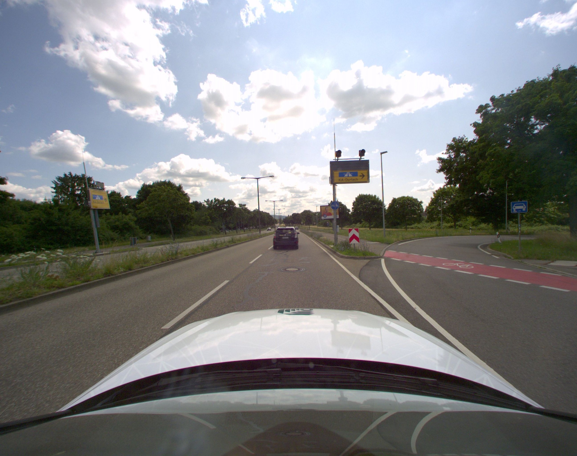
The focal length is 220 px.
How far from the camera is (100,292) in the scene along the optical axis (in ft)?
17.7

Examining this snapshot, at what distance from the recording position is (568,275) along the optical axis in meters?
7.29

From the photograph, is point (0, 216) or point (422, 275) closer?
point (422, 275)

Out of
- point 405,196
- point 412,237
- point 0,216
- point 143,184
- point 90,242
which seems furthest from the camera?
point 0,216

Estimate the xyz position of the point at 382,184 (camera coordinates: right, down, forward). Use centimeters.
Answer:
(902, -417, 2150)

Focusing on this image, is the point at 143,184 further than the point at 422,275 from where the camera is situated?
Yes

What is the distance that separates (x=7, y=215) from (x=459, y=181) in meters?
130

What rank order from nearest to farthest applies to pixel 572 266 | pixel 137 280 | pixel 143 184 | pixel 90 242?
pixel 137 280
pixel 572 266
pixel 90 242
pixel 143 184

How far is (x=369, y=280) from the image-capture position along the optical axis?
6.05 metres

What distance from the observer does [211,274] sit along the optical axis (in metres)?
7.11

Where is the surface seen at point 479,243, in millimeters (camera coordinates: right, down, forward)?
(18243, 1564, 21041)

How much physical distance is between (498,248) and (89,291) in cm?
1995

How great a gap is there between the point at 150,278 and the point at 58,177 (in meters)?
65.3

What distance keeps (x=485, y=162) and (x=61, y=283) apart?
2320 cm

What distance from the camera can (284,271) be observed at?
746cm

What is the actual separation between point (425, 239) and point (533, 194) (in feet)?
31.2

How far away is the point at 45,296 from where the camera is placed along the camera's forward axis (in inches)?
186

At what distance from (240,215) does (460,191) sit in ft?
197

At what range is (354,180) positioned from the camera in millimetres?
14475

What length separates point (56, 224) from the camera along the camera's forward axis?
2511 cm

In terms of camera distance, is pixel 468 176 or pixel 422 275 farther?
pixel 468 176

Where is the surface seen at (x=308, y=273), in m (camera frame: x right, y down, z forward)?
(0.52, 1.51, 7.12)

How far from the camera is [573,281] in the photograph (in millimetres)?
6384
